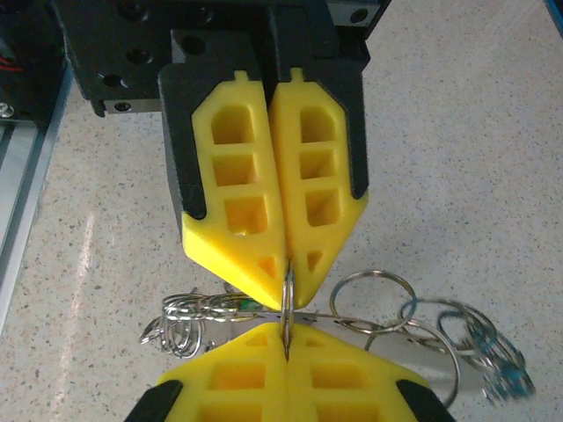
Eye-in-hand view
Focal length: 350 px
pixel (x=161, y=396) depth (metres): 0.058
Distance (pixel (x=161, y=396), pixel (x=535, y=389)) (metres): 0.386
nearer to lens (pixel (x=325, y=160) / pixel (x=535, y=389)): pixel (x=325, y=160)
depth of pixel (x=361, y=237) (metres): 0.352
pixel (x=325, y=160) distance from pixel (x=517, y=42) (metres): 0.615
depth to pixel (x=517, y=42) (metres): 0.533
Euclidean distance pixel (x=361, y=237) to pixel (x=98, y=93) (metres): 0.286
